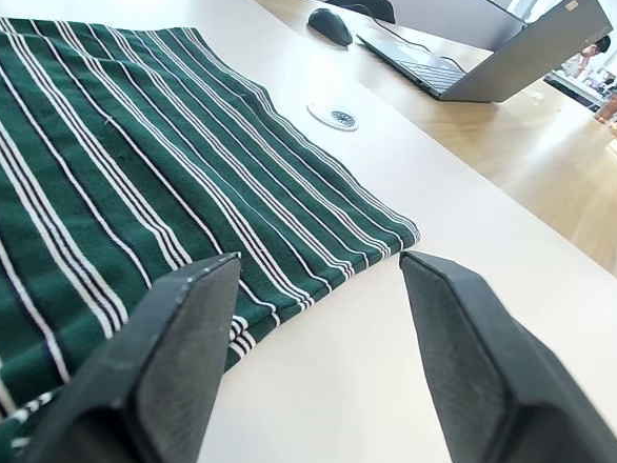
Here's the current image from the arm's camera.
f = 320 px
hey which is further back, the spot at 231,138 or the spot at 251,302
the spot at 231,138
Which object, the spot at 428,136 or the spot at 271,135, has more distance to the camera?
the spot at 428,136
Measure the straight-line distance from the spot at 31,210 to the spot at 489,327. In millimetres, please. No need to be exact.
178 millimetres
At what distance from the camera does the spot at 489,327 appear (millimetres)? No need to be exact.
57 millimetres
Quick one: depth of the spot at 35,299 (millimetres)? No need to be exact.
117 millimetres
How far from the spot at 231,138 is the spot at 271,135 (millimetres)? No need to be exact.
39 millimetres
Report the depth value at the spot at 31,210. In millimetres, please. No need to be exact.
142 millimetres
